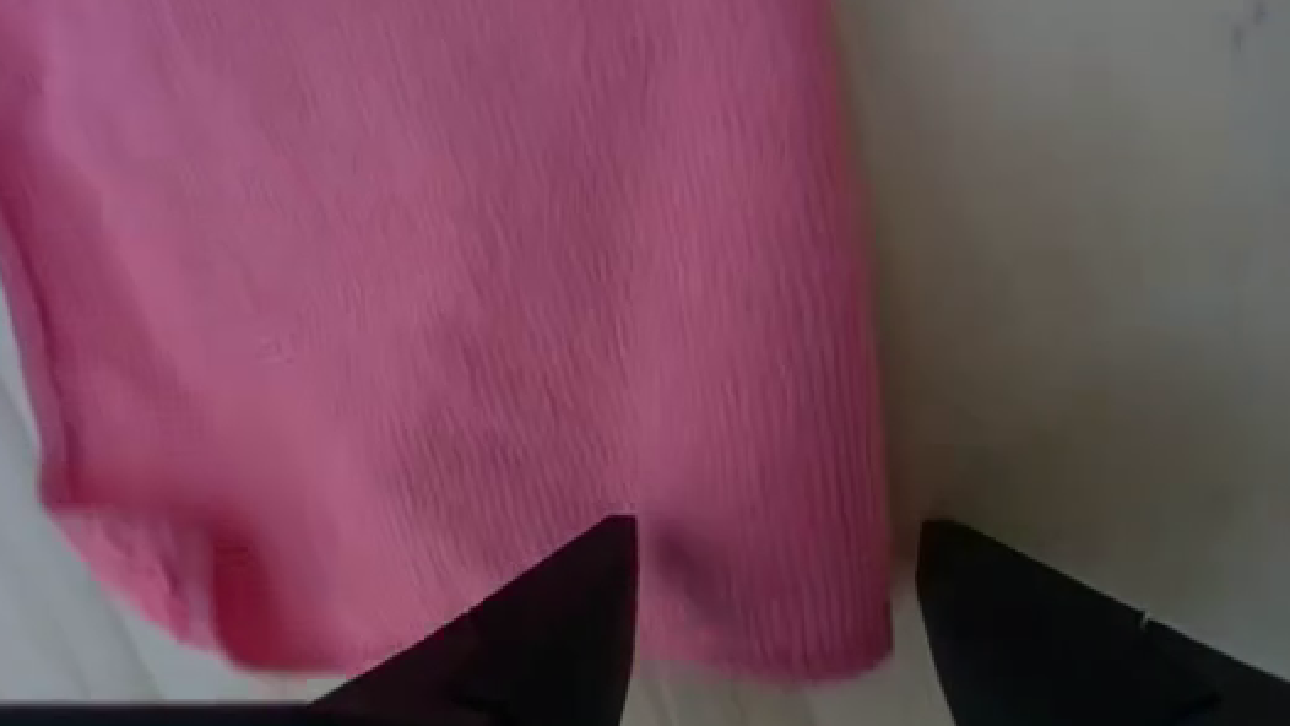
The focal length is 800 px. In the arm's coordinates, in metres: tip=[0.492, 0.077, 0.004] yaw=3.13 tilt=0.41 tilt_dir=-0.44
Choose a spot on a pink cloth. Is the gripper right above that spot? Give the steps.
Pink cloth: at (420, 217)
Where the gripper would land: (801, 556)
Gap right in the image ~ -0.059 m
Gap up in the image ~ 0.047 m
Image right, in the arm's axes = (cos(yaw), sin(yaw)) = (cos(3.13), sin(3.13)) = (-1.000, 0.012)
Image up, in the arm's axes = (-sin(yaw), cos(yaw)) = (-0.012, -1.000)
Move = gap right * image right + gap up * image up = -0.059 * (-1.000, 0.012) + 0.047 * (-0.012, -1.000) = (0.058, -0.048) m
New position = tip + move = (0.492, 0.077) + (0.058, -0.048) = (0.550, 0.029) m
Distance to move = sqrt(0.058**2 + (-0.048)**2) = 0.075 m
Lined up (within 0.02 m)? 0.075 >= 0.02, so no
